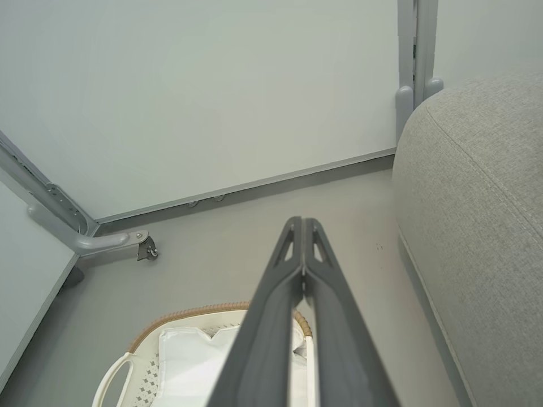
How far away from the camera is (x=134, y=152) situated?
28.47 inches

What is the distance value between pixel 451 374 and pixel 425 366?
37 mm

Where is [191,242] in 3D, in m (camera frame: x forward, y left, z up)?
(0.794, 0.221, -0.109)

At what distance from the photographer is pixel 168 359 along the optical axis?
46.4 centimetres

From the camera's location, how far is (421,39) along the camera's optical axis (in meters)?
0.537

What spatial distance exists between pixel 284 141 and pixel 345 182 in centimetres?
21.3

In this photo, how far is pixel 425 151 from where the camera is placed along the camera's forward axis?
13.01 inches

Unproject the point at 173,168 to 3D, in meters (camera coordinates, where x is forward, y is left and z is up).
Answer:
(0.754, 0.256, 0.094)

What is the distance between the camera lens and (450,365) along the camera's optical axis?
403 mm

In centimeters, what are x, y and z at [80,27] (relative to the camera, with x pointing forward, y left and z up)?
(53.9, 36.6, 33.7)

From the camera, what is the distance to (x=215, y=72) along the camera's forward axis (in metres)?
0.591

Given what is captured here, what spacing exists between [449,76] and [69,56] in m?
0.805

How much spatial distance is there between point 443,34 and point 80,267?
112.6 cm

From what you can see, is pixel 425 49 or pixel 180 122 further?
pixel 180 122

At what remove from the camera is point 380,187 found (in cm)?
71.6

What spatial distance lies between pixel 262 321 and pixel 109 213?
0.936 meters

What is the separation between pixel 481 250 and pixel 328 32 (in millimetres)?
493

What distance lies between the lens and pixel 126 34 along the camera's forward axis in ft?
1.799

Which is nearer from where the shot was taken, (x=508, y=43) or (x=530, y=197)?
(x=530, y=197)

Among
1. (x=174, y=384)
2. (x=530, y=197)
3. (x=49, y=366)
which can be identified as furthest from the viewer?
(x=49, y=366)

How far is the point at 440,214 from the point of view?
11.49 inches

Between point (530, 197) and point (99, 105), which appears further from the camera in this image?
point (99, 105)

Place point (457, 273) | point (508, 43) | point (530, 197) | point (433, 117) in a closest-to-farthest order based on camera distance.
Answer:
point (530, 197), point (457, 273), point (433, 117), point (508, 43)
